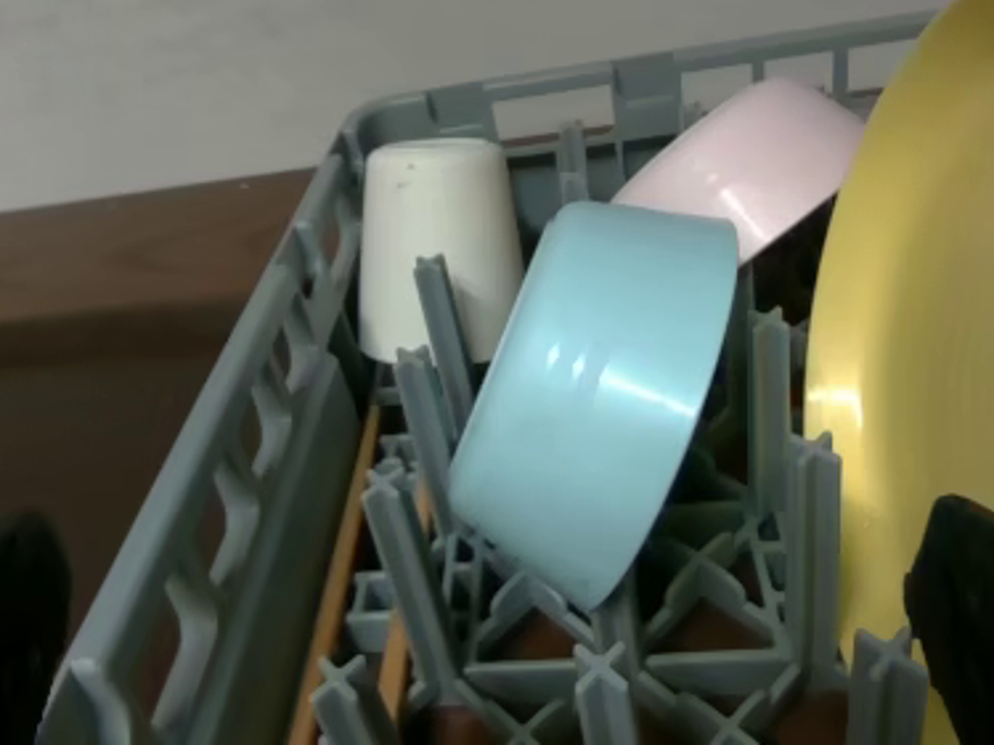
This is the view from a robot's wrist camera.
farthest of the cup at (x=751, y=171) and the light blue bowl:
cup
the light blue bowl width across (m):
0.050
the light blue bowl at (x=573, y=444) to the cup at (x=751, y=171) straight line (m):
0.129
